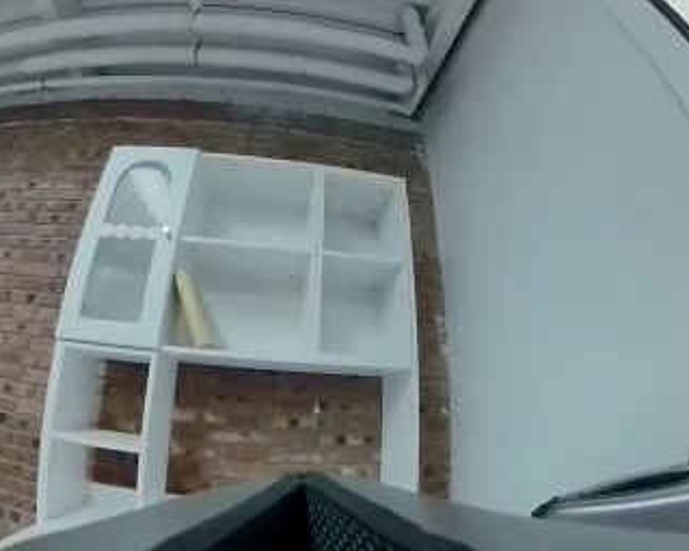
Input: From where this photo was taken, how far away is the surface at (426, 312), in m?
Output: 1.347 m from the camera.
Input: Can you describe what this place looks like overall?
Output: A white shelving unit with open compartments and a glass-fronted cabinet door stands against a brick wall. White pipes run along the ceiling above it, and a plain pale wall is on the right. Part of a silvery object shows at the lower right, and a dark and grey piece of equipment juts in at the bottom.
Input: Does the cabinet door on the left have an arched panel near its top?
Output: Yes, the upper part of the door has an arched panel with a patterned look.
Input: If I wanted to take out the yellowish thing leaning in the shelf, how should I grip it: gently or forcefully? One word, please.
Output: Gently
